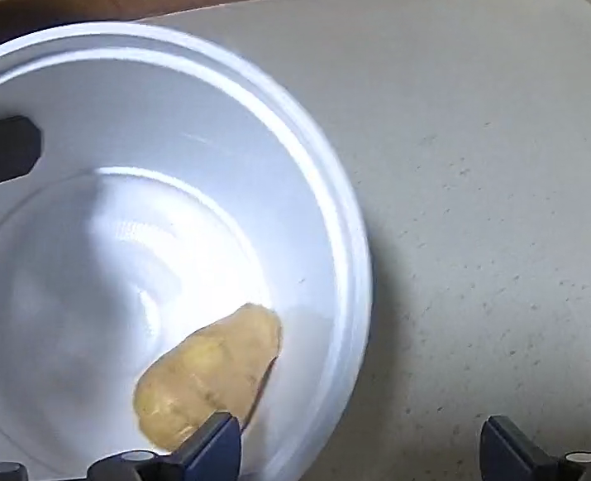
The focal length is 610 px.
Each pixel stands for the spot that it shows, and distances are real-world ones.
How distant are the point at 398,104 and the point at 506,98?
0.223 feet

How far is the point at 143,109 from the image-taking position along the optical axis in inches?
7.32

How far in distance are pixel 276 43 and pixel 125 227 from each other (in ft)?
0.967

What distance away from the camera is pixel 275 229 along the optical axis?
0.584 ft

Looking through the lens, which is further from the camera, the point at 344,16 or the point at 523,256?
the point at 344,16

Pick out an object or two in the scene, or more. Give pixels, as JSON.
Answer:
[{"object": "yellowish scrap", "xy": [210, 373]}]

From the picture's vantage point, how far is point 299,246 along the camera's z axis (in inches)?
6.53

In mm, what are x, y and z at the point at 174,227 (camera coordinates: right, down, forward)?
(-39, -5, 200)

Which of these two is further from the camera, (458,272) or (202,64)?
(458,272)

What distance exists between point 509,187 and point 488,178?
12mm

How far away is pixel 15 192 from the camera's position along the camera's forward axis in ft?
0.626

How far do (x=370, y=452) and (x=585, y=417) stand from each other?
0.079 metres

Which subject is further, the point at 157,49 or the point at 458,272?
the point at 458,272

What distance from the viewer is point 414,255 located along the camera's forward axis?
10.68 inches

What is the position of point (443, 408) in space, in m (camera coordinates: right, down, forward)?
(0.053, 0.060, 0.213)

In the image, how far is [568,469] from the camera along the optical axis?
0.287 feet

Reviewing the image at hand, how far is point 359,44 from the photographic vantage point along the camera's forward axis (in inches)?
17.30

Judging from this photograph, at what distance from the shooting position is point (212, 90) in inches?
6.97
